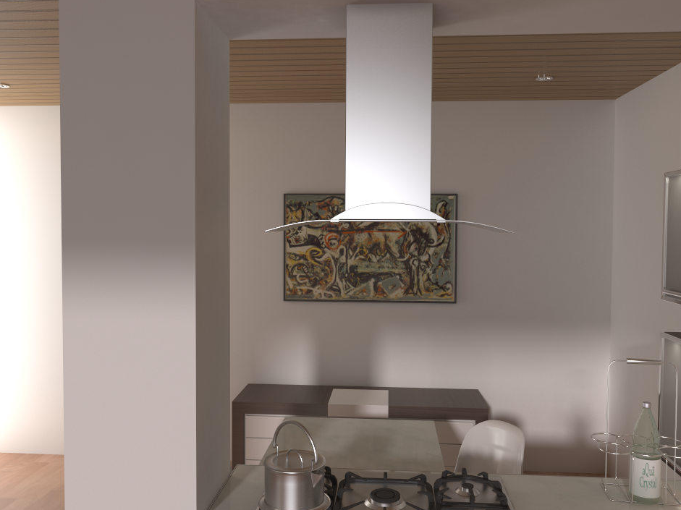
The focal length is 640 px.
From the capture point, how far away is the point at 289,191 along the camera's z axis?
477 cm

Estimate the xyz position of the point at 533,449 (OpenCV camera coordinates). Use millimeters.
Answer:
(1416, 1427, 4719)

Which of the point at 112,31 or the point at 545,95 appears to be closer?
the point at 112,31

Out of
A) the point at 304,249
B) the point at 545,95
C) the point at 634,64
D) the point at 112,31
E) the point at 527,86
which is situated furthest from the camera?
the point at 304,249

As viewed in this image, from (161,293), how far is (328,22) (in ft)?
3.23

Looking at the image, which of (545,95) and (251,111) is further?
(251,111)

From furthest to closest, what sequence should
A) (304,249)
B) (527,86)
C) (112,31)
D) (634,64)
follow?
(304,249)
(527,86)
(634,64)
(112,31)

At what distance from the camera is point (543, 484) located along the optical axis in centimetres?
221

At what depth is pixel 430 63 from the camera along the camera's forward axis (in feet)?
6.05

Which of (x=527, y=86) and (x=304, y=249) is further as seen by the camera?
(x=304, y=249)

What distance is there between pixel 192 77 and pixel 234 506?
1315 millimetres

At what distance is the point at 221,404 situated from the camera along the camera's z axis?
215cm

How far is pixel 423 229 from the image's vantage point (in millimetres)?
4696

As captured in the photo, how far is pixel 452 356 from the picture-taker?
4.73m

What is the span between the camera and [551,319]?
15.3 feet

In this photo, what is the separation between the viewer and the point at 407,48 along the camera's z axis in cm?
185

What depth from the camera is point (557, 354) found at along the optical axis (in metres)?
4.68

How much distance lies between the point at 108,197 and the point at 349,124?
2.41 feet

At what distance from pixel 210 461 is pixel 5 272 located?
12.2ft

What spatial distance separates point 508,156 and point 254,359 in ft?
7.89

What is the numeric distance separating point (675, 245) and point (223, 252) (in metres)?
2.04

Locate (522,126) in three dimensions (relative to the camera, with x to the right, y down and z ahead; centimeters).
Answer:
(131, -92, 462)

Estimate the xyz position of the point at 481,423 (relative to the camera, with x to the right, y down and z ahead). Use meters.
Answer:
(0.70, 0.83, 3.18)
